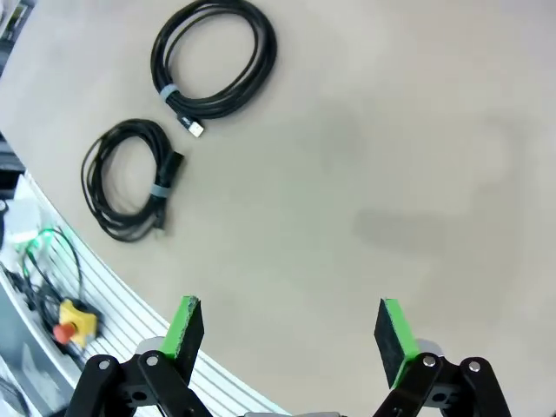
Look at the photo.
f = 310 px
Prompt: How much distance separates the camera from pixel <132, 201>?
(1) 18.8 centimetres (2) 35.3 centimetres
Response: 2

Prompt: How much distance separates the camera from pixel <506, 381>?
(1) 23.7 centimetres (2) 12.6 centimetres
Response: 1

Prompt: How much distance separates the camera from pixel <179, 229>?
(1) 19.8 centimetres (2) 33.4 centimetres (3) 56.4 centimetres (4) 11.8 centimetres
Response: 2

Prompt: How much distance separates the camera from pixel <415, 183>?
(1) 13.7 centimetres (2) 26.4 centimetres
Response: 2

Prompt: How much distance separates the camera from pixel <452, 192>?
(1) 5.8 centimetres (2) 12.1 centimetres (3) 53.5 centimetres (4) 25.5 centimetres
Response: 4

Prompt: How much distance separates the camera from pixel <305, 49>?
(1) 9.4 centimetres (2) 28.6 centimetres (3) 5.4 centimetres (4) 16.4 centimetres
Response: 2

